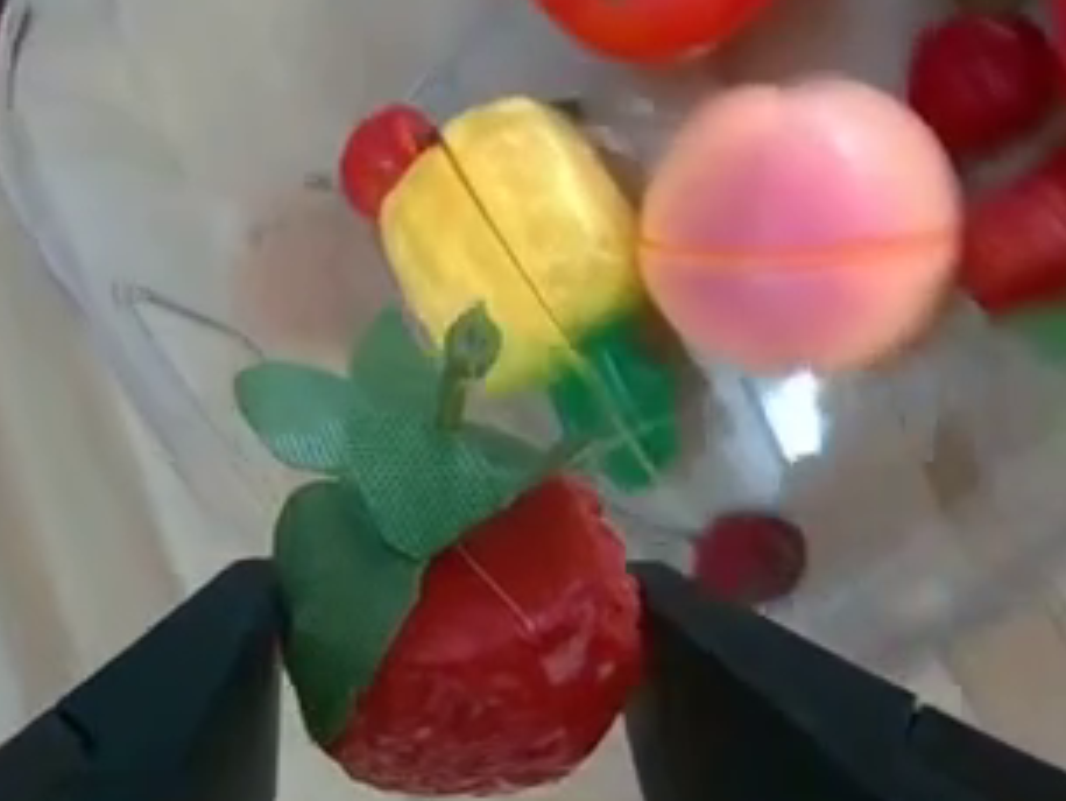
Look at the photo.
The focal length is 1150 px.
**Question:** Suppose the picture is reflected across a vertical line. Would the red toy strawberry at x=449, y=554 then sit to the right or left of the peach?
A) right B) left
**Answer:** A

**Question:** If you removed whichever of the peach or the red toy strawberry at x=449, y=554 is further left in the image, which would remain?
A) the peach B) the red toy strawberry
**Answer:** A

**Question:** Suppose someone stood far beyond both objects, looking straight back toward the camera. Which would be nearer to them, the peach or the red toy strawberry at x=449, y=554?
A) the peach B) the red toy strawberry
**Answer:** A

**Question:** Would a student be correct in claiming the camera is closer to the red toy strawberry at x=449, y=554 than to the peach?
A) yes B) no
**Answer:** A

